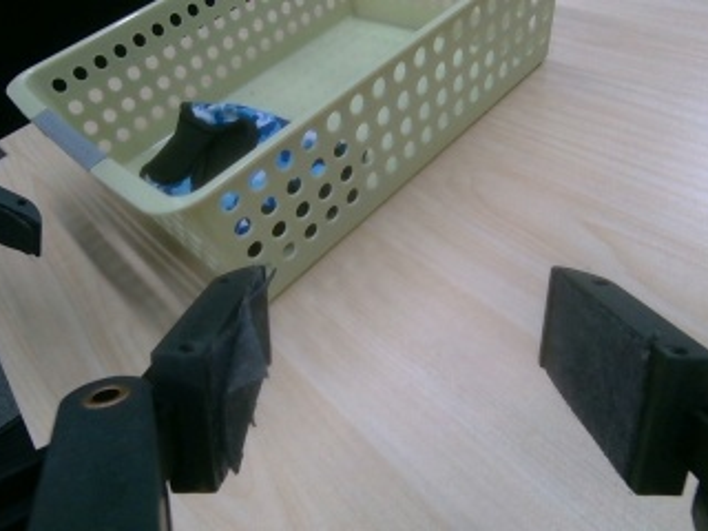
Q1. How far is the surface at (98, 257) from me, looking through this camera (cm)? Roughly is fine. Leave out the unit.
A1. 30

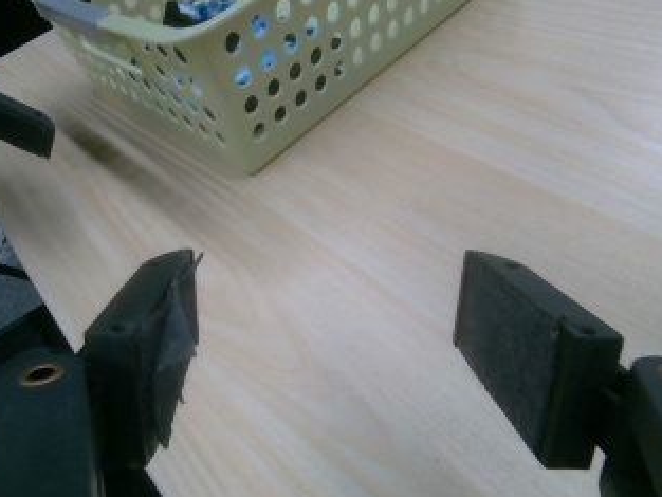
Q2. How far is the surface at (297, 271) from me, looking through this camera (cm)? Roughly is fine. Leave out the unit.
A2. 20

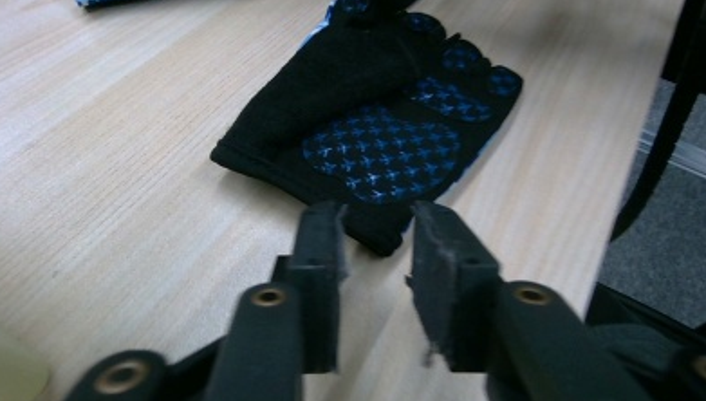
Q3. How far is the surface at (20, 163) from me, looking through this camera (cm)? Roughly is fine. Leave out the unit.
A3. 13

